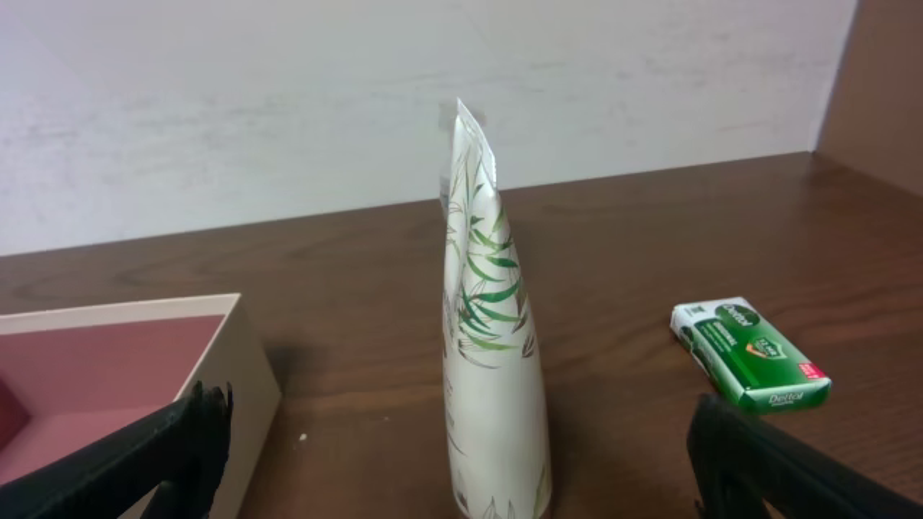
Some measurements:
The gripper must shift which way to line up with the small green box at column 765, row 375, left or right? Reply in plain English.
To line up with the small green box at column 765, row 375, the gripper must shift right.
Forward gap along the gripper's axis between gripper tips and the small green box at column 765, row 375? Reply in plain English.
The small green box at column 765, row 375 lies ahead of the gripper tips, along the gripper axis, by 15.2 centimetres.
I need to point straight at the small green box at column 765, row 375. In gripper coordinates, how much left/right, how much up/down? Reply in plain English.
The sideways and vertical offset from the gripper's axis to the small green box at column 765, row 375 is 18.2 centimetres right and 10.7 centimetres down.
